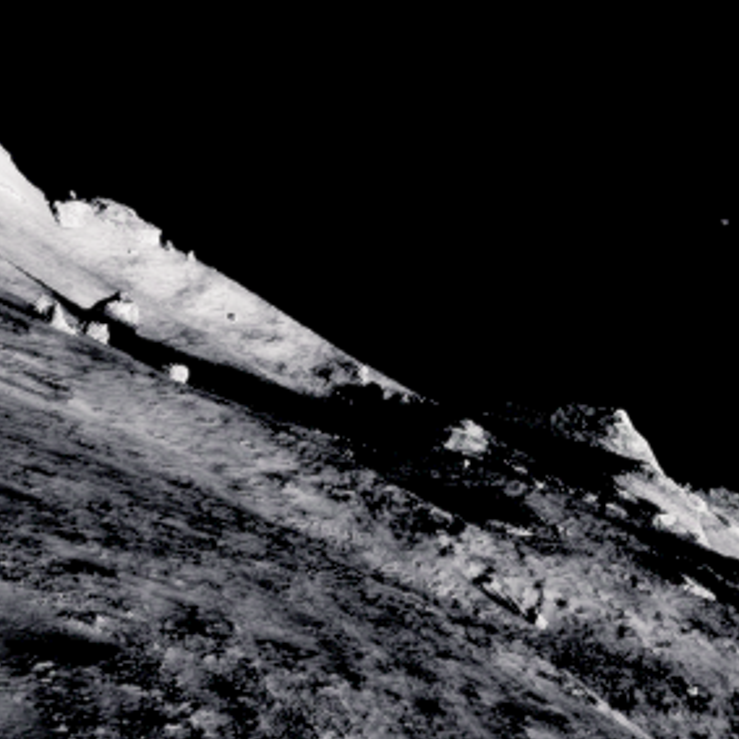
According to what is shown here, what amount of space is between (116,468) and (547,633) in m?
17.0

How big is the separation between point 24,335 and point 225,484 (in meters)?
11.5

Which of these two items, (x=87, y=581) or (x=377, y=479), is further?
(x=377, y=479)

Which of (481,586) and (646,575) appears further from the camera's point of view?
(646,575)

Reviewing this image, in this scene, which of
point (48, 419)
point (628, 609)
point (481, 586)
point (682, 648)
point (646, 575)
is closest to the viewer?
point (48, 419)

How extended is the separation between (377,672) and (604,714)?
34.2 feet

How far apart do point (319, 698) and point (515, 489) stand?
49.4 m

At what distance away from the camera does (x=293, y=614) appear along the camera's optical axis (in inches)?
410

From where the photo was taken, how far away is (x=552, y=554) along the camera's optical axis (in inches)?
1625

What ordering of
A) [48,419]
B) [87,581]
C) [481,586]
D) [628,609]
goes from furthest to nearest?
[628,609] → [481,586] → [48,419] → [87,581]

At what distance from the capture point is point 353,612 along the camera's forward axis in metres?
13.1

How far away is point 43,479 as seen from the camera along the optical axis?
10386 millimetres

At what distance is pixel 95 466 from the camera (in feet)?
46.7

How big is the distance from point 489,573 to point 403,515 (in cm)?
376

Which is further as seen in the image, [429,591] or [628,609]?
[628,609]

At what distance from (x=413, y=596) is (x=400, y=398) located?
54972 mm

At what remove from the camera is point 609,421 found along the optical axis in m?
82.4

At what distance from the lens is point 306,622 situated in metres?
10.3

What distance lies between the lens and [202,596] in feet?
28.2

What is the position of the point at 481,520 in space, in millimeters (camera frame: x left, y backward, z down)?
(-5317, -42993, 7665)

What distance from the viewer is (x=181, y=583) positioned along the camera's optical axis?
8676 mm

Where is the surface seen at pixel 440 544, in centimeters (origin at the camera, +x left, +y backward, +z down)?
(-234, -3044, 631)

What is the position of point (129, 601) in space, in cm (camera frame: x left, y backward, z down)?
(205, -684, 200)
